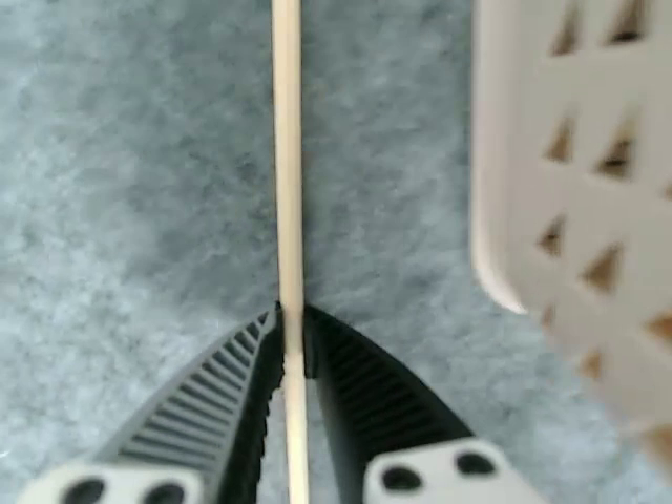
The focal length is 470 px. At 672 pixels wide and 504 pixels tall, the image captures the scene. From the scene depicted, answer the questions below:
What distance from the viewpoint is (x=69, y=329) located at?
12.4cm

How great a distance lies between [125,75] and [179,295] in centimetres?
5.2

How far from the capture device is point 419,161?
10.7 centimetres

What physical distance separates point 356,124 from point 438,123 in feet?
0.059

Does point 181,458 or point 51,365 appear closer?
point 181,458

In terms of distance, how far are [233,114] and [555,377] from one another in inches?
4.00

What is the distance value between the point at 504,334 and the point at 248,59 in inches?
3.47

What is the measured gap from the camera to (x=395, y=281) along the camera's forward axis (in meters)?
0.116

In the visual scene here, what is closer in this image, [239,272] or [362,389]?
[362,389]

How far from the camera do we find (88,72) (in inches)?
4.13

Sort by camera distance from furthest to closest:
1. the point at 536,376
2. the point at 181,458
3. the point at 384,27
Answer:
the point at 536,376, the point at 384,27, the point at 181,458

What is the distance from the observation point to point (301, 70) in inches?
4.04

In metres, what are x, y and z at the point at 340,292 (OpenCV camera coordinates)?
(0.001, 0.010, 0.117)

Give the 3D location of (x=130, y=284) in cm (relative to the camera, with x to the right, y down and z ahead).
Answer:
(-5.1, 0.8, 11.9)

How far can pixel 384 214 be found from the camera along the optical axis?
0.364 ft

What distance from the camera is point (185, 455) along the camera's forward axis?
0.080 metres

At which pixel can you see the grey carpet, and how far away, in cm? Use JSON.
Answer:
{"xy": [126, 156], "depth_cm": 11.0}

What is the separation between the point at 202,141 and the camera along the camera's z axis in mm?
108
